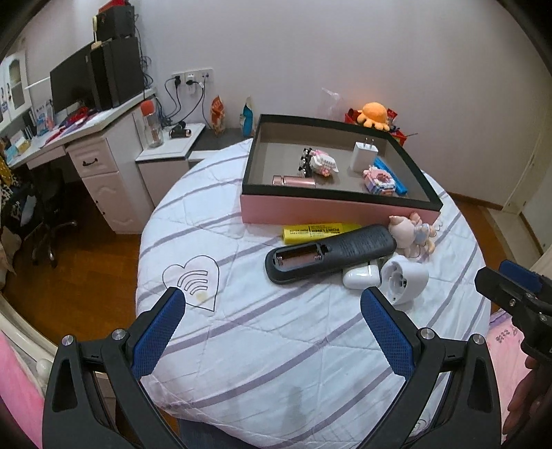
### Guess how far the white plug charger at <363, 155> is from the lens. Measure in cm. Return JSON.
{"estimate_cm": 32.9}

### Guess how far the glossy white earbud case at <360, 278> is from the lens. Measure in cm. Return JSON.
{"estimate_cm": 20.6}

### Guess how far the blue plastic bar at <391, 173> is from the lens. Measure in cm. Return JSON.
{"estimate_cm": 33.9}

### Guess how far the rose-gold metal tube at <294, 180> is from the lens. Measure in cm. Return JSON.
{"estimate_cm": 25.2}

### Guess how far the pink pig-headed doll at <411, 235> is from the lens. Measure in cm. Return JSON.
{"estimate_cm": 22.3}

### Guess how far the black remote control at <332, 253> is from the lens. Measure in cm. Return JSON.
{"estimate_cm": 21.6}

